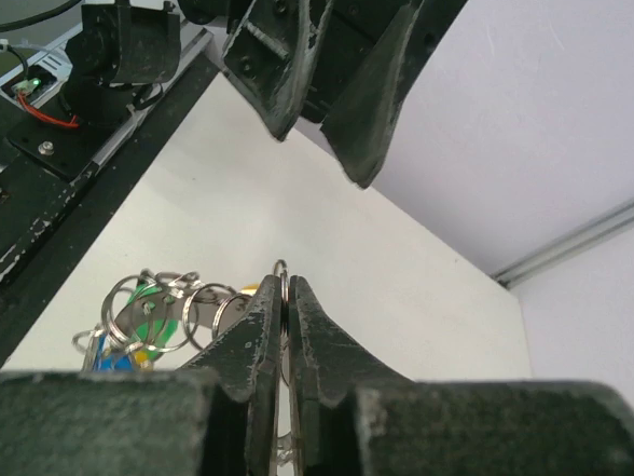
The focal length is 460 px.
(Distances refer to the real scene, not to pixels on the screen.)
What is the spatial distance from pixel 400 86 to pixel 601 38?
61.7 cm

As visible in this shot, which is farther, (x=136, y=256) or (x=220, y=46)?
(x=220, y=46)

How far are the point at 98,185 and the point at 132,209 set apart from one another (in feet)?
0.146

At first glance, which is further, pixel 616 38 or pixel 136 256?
pixel 616 38

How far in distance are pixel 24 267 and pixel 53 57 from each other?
265 millimetres

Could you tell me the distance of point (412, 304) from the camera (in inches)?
27.52

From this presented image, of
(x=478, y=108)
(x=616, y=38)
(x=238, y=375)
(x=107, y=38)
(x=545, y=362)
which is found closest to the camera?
(x=238, y=375)

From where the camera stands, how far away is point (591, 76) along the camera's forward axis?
689 millimetres

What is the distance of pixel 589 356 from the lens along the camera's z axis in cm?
74.5

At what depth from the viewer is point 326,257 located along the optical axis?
2.081 feet

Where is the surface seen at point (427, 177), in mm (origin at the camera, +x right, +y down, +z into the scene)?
(198, -109, 851)

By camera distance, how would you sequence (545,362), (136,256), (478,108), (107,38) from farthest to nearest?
1. (545,362)
2. (478,108)
3. (136,256)
4. (107,38)

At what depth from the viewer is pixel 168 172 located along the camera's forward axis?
535mm

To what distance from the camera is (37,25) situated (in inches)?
20.18

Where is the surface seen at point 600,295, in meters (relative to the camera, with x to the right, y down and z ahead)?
(0.467, 0.095, 0.791)

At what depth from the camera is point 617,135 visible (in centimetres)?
74.3

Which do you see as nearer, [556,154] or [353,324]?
[353,324]

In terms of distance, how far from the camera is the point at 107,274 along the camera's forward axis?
1.385ft

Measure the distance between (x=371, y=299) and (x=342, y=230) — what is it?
0.364ft

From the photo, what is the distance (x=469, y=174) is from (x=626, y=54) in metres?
0.275

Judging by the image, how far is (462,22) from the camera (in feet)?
2.187

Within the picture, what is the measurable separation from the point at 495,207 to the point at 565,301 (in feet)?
0.665

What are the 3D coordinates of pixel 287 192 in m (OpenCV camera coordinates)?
(-0.043, -0.064, 0.653)
